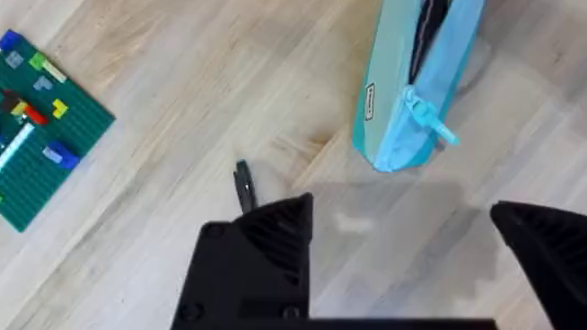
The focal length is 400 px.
I want to know how far pixel (70, 228) is from the camera.
[A] 79.6 cm
[B] 24.2 cm
[C] 43.9 cm
=> [C]
Say whether pixel (330, 50) is located less than 31 cm from the camera that shot this.
[A] No
[B] Yes
=> [A]
Less than 10 cm between the lens and pixel (428, 82)?
[A] No
[B] Yes
=> [A]
In this picture, how far from the camera is pixel (68, 309)?
[A] 42.6 cm
[B] 26.6 cm
[C] 16.6 cm
=> [A]
Estimate the camera's range to pixel (537, 145).
[A] 18.6 cm
[B] 37.2 cm
[C] 9.3 cm
=> [B]
Say how far pixel (59, 171) is from pixel (330, 50).
[A] 31.9 cm
[B] 63.7 cm
[C] 16.0 cm
=> [A]
